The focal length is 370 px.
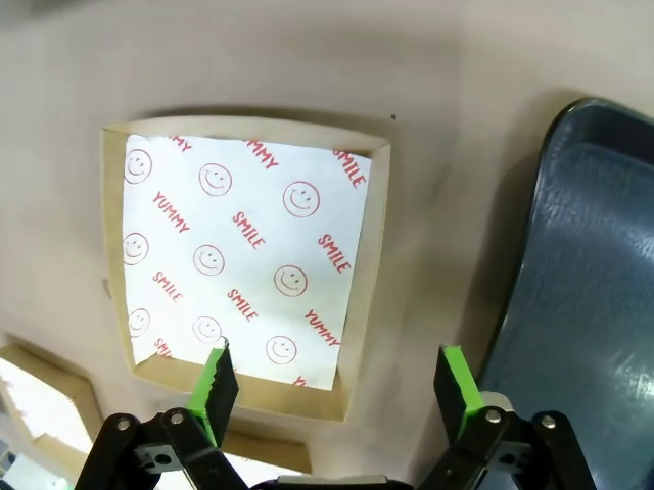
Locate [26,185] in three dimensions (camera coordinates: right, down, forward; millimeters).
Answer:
(-212, -48, 195)

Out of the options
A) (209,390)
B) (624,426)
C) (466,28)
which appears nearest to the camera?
(209,390)

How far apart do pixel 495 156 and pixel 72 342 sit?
314mm

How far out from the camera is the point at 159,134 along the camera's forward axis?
160 millimetres

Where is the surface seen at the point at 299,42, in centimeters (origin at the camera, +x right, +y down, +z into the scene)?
(-1.3, -9.7, 15.1)

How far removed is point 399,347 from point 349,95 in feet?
0.440

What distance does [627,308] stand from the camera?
170mm

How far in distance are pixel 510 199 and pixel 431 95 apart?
0.062 meters

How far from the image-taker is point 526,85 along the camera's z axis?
14.3cm

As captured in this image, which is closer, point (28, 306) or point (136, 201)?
point (136, 201)

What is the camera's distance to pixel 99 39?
157mm

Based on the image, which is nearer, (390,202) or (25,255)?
(390,202)

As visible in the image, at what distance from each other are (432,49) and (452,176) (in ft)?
0.196

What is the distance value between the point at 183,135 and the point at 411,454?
246mm

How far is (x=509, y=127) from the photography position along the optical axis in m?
0.152

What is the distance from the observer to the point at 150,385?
238 millimetres

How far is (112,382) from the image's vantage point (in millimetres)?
245

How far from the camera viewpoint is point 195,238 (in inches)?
7.48

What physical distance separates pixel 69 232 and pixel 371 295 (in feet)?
0.641

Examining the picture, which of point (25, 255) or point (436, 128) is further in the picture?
point (25, 255)

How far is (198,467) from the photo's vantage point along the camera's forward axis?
71 mm

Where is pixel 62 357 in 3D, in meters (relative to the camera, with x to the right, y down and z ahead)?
(-0.224, 0.088, 0.248)

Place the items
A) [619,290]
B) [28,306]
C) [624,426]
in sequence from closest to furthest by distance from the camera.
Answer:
[619,290] → [624,426] → [28,306]
